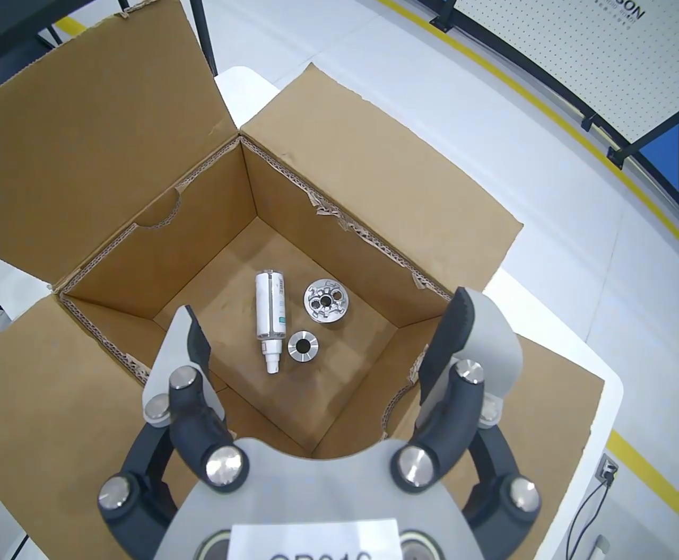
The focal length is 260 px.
<question>Find the real distance, not the image one, between the spot at pixel [587, 192] and the white pump bottle @ [271, 312]. Use cm. No need to be exact. Return JSON.</question>
<answer>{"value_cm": 204}</answer>
<question>At what distance from the camera does the spot at pixel [184, 471] appear? Use cm. No need to be exact. Return JSON.</question>
<answer>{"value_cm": 18}</answer>
<question>Quick one: depth of the white pump bottle @ [271, 312]? Use cm. No need to be exact. Return JSON.</question>
<answer>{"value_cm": 35}</answer>
<question>Farther one, the spot at pixel [587, 192] or the spot at pixel [174, 344]? Return JSON.</question>
<answer>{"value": "spot at pixel [587, 192]"}</answer>
<question>The spot at pixel [145, 314] — depth? Use cm. No need to be exact. Return JSON.</question>
<answer>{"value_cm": 33}</answer>
<question>How distant is the spot at pixel [279, 376] from the spot at pixel [174, 344]? Use cm. No need to be exact. Return JSON.</question>
<answer>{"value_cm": 29}</answer>
<question>Please report the distance between the lens and the spot at pixel [208, 323]. Use cm. No need to be exact. Return JSON.</question>
<answer>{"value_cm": 37}</answer>
<question>distance from camera to the spot at pixel [151, 330]? Use cm. No need to be exact. Return JSON.</question>
<answer>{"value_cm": 31}</answer>
